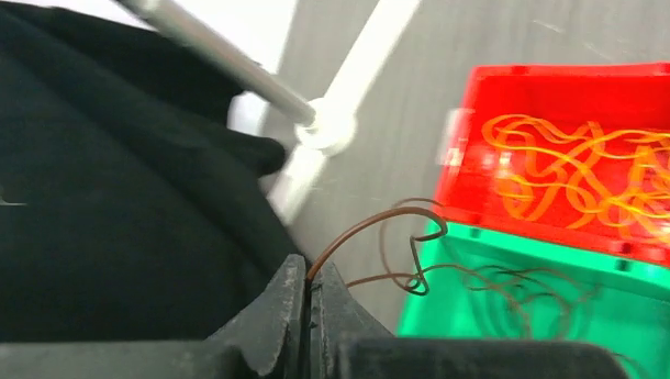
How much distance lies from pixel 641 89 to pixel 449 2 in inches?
9.07

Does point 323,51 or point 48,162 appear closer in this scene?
point 48,162

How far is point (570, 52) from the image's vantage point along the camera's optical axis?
1.337ft

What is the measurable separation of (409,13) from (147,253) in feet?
1.203

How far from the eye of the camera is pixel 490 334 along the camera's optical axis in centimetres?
37.5

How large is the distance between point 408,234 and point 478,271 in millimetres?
75

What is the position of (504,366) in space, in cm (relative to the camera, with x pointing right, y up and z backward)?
(1.2, -1.3, -3.3)

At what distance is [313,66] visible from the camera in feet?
1.864

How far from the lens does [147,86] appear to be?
0.356m

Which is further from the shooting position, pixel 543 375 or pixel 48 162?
pixel 48 162

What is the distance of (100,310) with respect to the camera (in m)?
0.248

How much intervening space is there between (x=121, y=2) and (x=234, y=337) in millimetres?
280

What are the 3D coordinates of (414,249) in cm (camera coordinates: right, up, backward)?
(6.5, -5.0, -39.0)

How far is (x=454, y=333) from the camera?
1.275 ft

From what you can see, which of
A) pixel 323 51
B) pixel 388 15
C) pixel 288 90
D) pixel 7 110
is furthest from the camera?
pixel 323 51

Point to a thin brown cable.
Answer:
(352, 232)

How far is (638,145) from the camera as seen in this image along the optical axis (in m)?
0.345

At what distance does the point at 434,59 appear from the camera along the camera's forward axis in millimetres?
479
